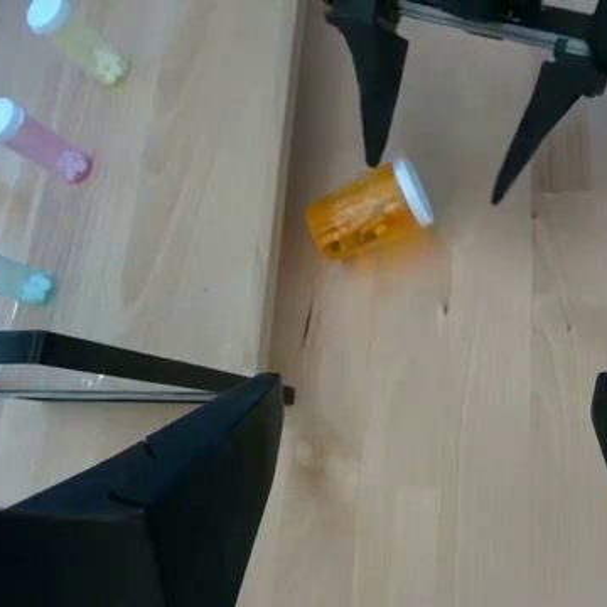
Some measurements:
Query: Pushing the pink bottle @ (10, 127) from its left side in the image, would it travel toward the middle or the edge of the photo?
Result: The middle
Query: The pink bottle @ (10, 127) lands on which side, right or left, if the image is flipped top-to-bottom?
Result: Left
